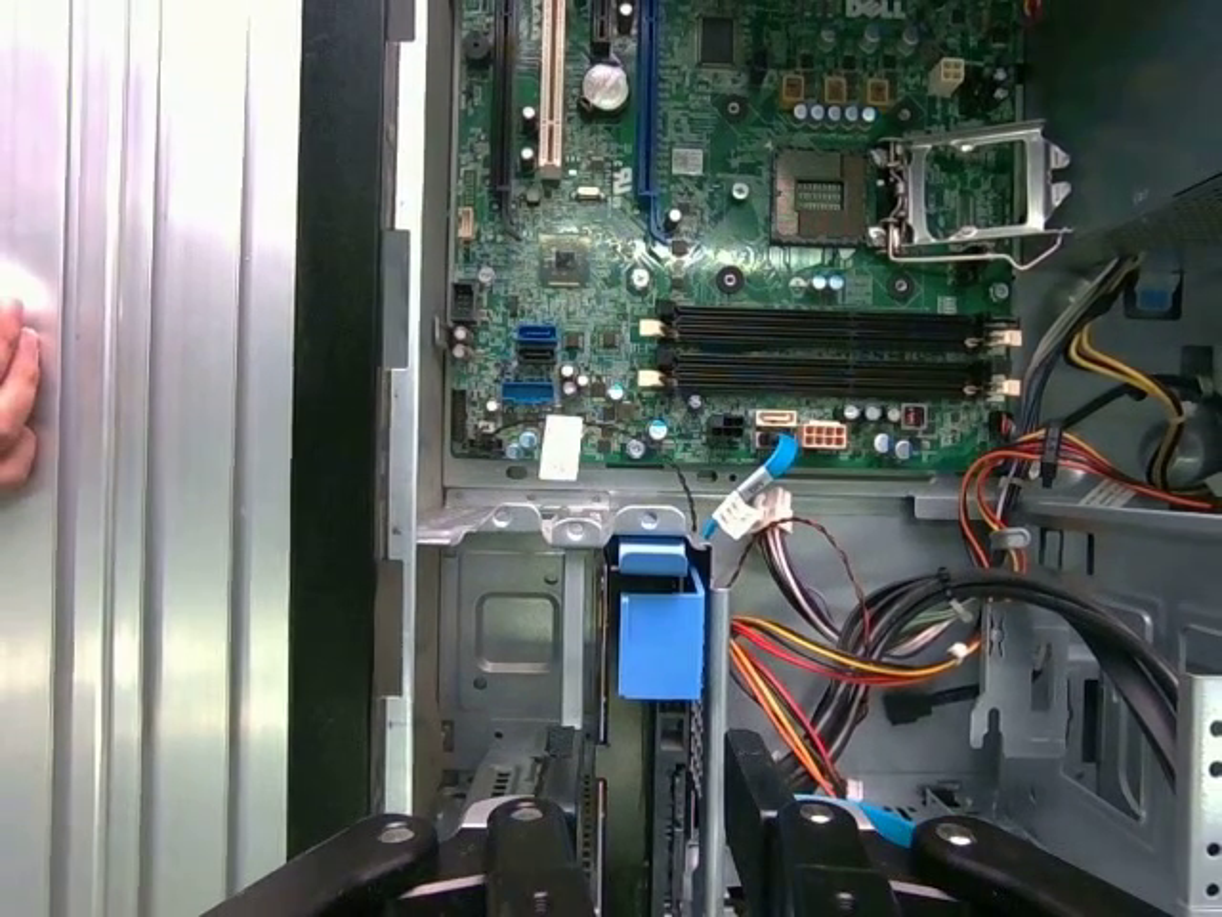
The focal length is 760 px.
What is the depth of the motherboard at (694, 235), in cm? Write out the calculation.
Physical size ≈ 21.6 cm
Edges: (453, 235), (969, 235)
Size in pixels = 969 − 453 = 516 px
Depth = focal length × physical size / size in pixels = 760 × 21.6 / 516 = 31.8 cm
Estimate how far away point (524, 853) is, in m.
0.09
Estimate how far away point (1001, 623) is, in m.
0.29
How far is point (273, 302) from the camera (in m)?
0.34
